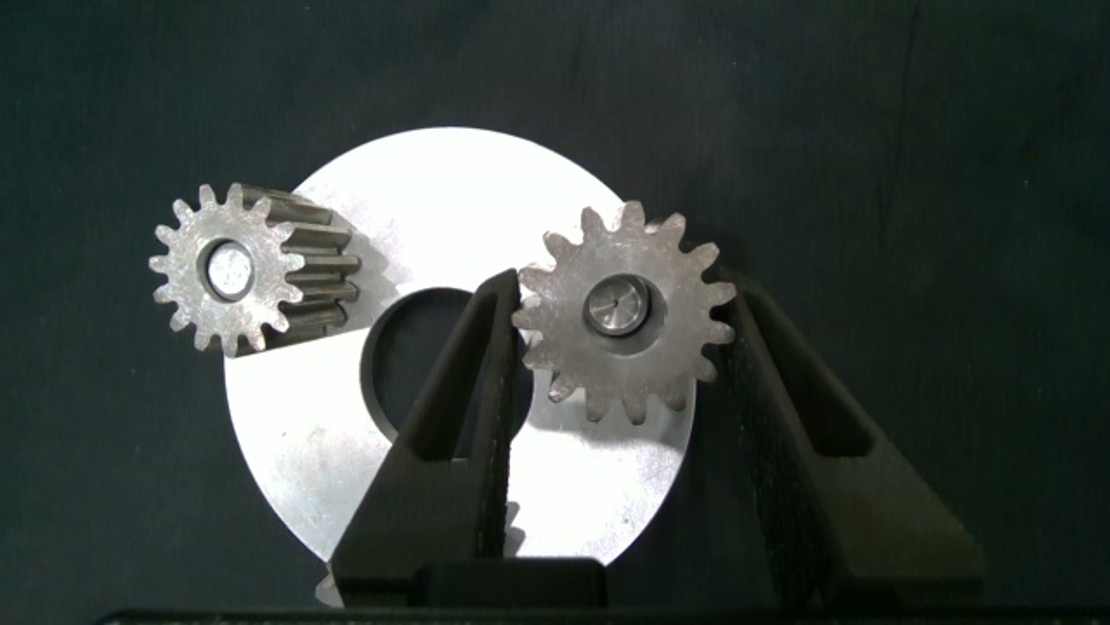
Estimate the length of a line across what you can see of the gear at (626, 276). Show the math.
Real span ≈ 3.5 cm
Edge pixels: (617, 397), (633, 201)
Apparent span = sqrt((633 - 617)^2 + (397 - 201)^2) = 197 px
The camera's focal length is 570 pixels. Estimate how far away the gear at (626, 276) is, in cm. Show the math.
Distance = focal length * real span / apparent span = 570 * 3.5 / 197 = 10.1 cm
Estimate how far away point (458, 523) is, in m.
0.069
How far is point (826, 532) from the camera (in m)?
0.068
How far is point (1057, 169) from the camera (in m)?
0.140
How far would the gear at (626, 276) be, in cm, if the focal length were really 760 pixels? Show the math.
Distance = focal length * real span / apparent span = 760 * 3.5 / 197 = 13.5 cm
